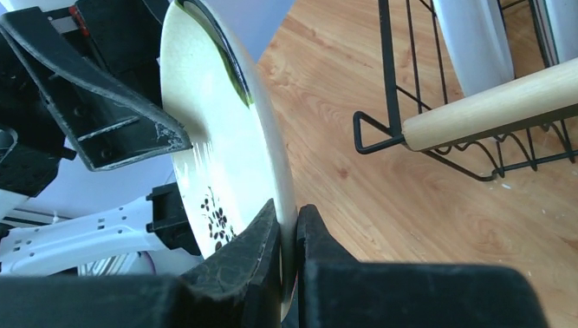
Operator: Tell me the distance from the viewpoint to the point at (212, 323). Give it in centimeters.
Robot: Looks like 4.8 centimeters.
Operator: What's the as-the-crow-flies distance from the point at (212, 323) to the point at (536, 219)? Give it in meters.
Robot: Close to 0.346 meters.
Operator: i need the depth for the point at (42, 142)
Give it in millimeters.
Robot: Close to 324 millimeters.
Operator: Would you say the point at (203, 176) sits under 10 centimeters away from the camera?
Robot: No
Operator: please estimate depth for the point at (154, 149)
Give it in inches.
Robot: I'd say 8.8 inches.
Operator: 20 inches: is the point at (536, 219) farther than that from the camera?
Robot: No
